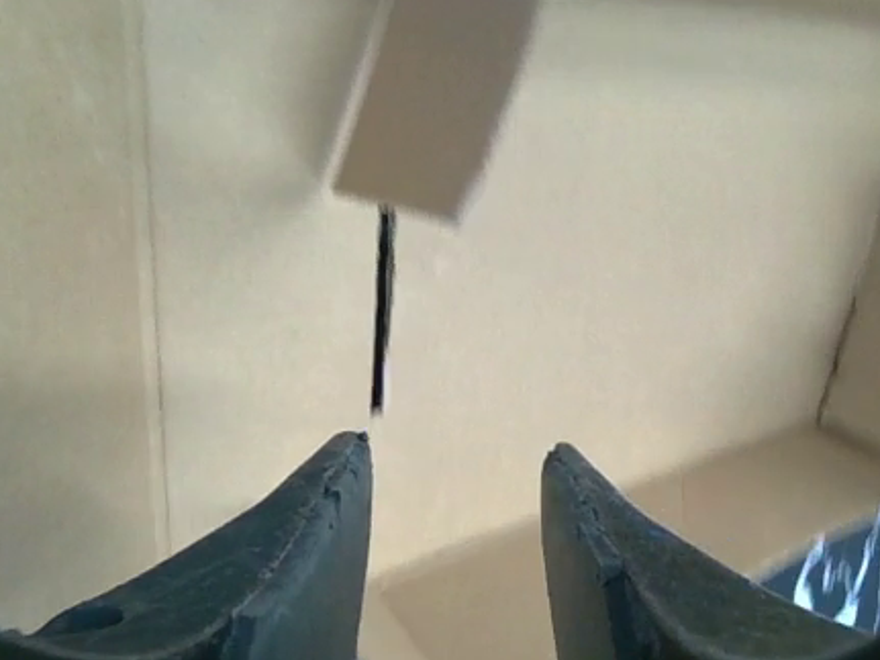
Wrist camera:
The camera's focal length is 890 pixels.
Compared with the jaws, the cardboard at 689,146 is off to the right.
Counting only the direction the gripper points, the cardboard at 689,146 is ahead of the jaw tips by seven inches.
